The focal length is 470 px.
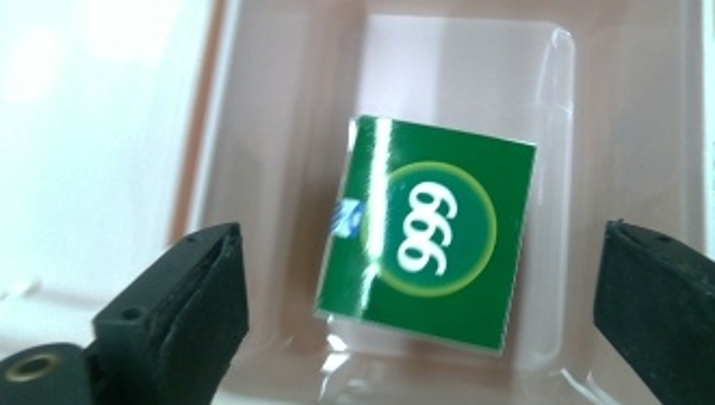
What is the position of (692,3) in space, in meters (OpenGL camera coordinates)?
(0.108, 0.064, -0.150)

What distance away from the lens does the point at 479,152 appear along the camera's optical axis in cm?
20.3

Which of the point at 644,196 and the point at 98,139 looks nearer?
the point at 644,196

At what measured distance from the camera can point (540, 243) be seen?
10.20 inches

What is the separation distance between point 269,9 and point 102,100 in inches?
3.18

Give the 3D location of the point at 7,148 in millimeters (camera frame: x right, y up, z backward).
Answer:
(-151, 23, -208)

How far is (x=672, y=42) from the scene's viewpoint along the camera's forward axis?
162mm

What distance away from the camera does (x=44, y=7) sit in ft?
0.716

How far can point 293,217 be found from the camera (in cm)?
26.5

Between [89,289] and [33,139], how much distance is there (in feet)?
0.239

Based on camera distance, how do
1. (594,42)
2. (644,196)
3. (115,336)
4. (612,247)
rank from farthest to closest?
(594,42), (644,196), (612,247), (115,336)

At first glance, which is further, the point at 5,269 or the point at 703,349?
the point at 5,269

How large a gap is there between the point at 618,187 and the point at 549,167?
0.063 metres

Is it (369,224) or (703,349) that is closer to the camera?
(703,349)

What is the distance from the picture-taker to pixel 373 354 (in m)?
0.259

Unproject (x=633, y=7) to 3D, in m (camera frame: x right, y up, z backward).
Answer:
(0.120, 0.085, -0.203)

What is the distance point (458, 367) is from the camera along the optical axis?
9.92 inches

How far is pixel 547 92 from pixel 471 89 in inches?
1.74

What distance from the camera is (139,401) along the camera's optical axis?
6.6cm

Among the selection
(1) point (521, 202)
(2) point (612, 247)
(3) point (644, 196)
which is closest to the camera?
(2) point (612, 247)

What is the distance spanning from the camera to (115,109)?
20.2cm

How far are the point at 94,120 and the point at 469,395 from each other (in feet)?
0.739

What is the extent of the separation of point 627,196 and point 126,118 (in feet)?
0.698
